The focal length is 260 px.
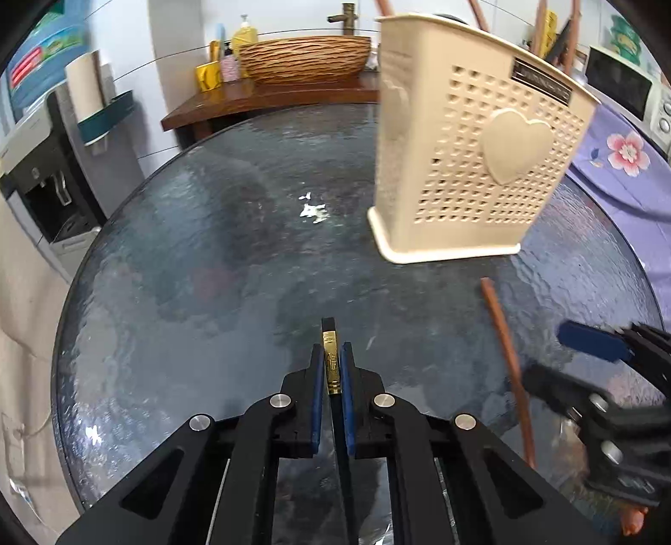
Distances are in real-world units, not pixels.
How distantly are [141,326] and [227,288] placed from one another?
2.91 inches

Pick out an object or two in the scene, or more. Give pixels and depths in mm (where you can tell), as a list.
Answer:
- water dispenser (48, 167)
- gold band (330, 362)
- cream perforated utensil holder (470, 167): 118 mm
- woven basket (306, 60): 475 mm

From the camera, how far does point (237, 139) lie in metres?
0.324

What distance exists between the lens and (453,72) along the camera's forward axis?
7.6cm

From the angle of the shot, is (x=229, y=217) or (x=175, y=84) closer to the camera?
(x=229, y=217)

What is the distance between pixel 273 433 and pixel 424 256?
151mm

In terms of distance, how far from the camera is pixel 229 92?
1.905 feet

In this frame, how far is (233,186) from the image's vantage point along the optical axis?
0.246m

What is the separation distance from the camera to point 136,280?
172mm

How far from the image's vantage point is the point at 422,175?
123 mm

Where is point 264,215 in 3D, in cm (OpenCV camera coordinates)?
(-6.0, -4.8, 21.4)

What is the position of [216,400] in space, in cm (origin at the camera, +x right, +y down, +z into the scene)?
(-6.6, 7.1, 12.3)

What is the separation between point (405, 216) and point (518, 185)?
0.080 meters

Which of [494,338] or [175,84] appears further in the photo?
[175,84]

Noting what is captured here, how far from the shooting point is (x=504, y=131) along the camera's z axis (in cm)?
9.8

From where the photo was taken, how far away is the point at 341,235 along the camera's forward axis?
7.88 inches

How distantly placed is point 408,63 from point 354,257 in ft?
0.431

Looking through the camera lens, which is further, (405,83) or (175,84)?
(175,84)
